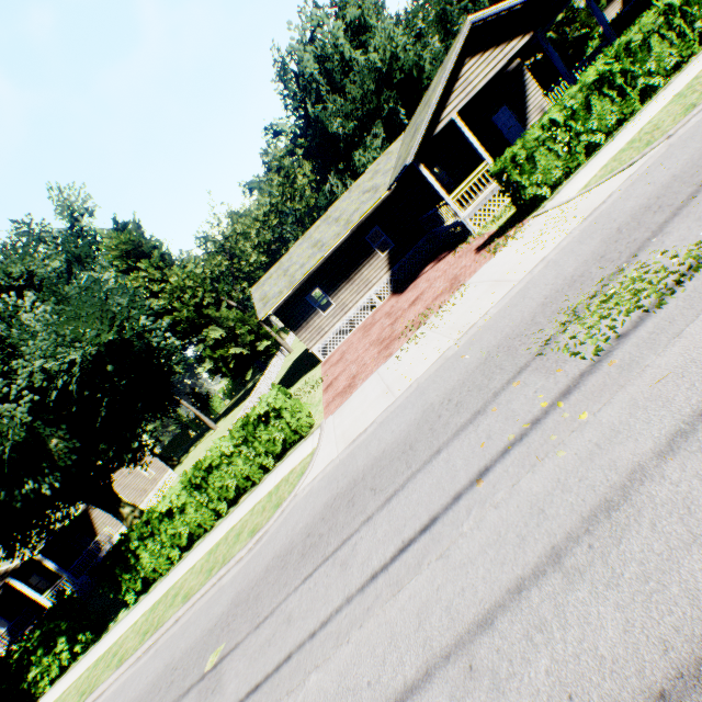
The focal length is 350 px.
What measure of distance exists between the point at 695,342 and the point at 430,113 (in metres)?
14.8

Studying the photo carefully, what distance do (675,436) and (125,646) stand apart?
1430cm

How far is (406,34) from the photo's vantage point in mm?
47156

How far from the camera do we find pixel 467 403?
21.3 ft

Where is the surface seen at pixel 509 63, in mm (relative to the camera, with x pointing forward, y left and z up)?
(17438, -7874, 14304)

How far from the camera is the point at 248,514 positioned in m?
10.8

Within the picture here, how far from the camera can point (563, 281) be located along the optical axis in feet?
23.4

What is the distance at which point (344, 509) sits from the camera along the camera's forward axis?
22.8 feet

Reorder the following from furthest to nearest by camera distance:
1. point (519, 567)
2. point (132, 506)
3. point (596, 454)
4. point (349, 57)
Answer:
point (349, 57), point (132, 506), point (596, 454), point (519, 567)

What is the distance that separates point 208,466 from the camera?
12641 mm

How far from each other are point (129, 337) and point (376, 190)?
15579 mm

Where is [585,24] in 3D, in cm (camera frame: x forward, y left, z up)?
(2075, -1384, 1929)

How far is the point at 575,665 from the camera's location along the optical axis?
2.71 metres

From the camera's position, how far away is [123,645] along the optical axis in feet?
34.5

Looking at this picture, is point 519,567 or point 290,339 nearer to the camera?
point 519,567

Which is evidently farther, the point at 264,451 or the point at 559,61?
the point at 559,61

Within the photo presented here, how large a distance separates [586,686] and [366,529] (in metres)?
3.71

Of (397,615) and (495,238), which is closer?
(397,615)

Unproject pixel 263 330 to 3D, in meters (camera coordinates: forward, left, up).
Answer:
(43.62, 10.84, 2.52)

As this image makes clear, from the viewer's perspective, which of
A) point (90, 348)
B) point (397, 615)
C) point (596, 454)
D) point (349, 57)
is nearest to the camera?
point (596, 454)

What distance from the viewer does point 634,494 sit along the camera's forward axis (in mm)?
3287

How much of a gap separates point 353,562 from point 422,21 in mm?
63442

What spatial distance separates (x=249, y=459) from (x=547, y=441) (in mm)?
10568
